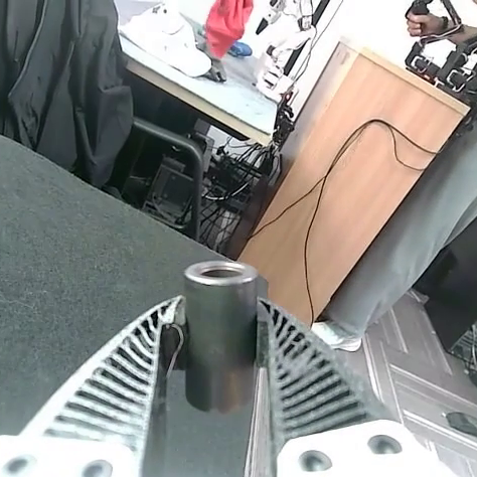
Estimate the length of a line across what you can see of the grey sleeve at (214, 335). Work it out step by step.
Real size ≈ 2.0 cm
Edges: (186, 334), (256, 338)
Apparent size = √((256 - 186)² + (338 - 334)²) = 70 px
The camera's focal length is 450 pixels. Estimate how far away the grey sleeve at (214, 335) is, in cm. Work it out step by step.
Depth = focal length · real size / apparent size = 450 · 2.0 / 70 = 12.9 cm
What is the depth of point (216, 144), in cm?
189.4
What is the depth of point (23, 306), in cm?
27.1
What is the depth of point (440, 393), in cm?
185.4
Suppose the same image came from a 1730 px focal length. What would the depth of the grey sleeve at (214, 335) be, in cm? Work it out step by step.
Depth = focal length · real size / apparent size = 1730 · 2.0 / 70 = 49.4 cm
